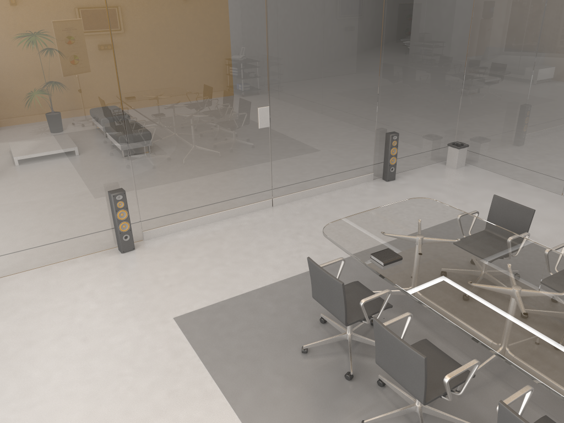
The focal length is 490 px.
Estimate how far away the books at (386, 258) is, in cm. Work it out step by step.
Opposite edges: (370, 254), (402, 258)
Actual span ≈ 24.5 cm
Span in the image = √((402 − 370)² + (258 − 254)²) = 32 px
Distance from the camera = focal length × actual span / span in the image = 490 × 24.5 / 32 = 375.2 cm
